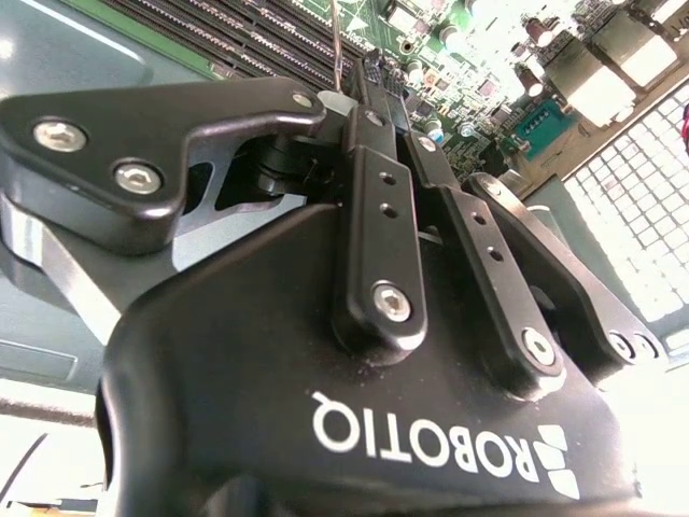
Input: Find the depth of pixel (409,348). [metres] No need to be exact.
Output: It's roughly 0.06m from the lens.
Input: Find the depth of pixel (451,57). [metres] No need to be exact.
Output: It's roughly 0.22m from the lens.
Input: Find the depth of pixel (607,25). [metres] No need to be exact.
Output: It's roughly 0.21m from the lens.
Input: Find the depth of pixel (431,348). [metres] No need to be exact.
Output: It's roughly 0.07m from the lens.
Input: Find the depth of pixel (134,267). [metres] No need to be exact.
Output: It's roughly 0.06m from the lens.
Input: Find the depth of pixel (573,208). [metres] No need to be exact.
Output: It's roughly 0.23m from the lens.
